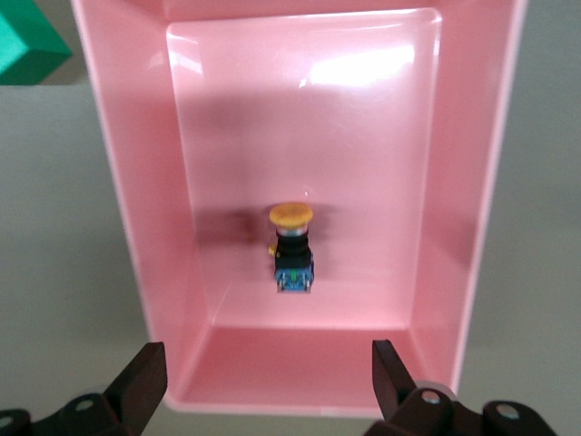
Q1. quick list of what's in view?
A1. A pink tray, a push button with an orange-yellow top and a blue base, part of a green block, and two black gripper fingers on a grey surface.

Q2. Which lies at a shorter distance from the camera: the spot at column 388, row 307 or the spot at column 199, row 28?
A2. the spot at column 199, row 28

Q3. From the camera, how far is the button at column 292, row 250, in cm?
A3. 31.3 centimetres

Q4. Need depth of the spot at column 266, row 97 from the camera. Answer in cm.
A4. 29.6 centimetres

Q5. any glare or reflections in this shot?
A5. Yes, bright glare on the shiny plastic

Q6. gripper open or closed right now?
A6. Open

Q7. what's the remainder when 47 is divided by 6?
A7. 5

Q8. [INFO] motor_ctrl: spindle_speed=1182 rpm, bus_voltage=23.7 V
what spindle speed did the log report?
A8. 1182 rpm

